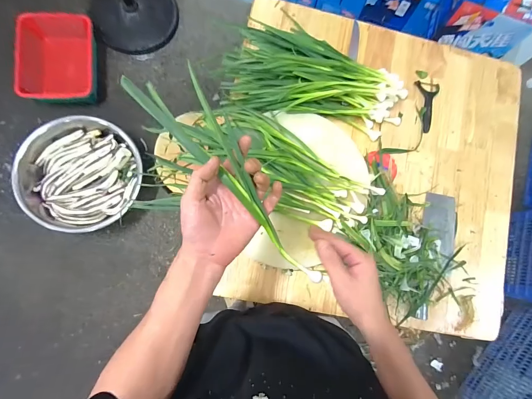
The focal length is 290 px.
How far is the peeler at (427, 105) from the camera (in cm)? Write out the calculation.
Edge pixels: (420, 80), (427, 133)
Physical span ≈ 14.3 cm
Apparent span = √((427 − 420)² + (133 − 80)²) = 53 px
Depth = focal length × physical span ÷ apparent span = 290 × 14.3 ÷ 53 = 78.2 cm
